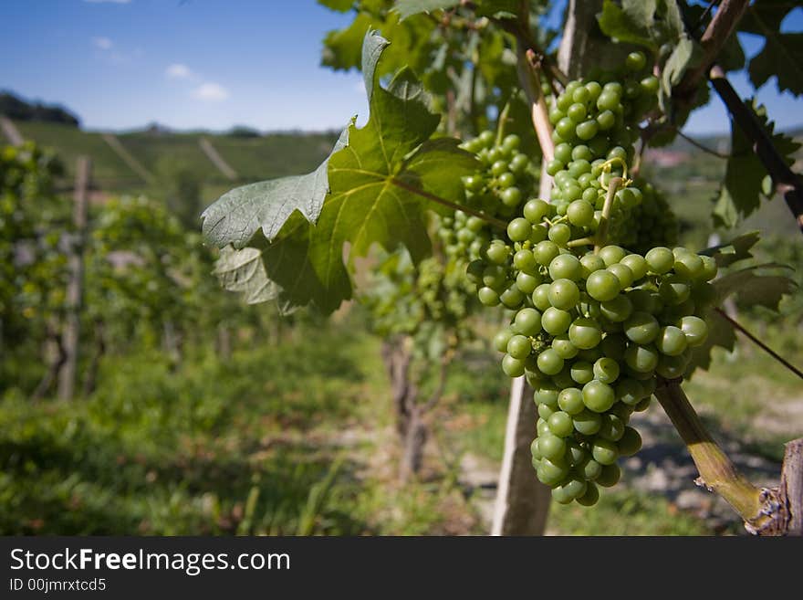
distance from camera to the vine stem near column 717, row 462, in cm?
~30.3cm.

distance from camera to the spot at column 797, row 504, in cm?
~26.5cm.

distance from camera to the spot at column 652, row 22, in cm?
~43.2cm.

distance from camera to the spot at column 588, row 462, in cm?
~34.4cm.

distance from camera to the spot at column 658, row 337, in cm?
~31.8cm.

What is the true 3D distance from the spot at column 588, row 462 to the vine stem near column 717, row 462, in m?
~0.065m.

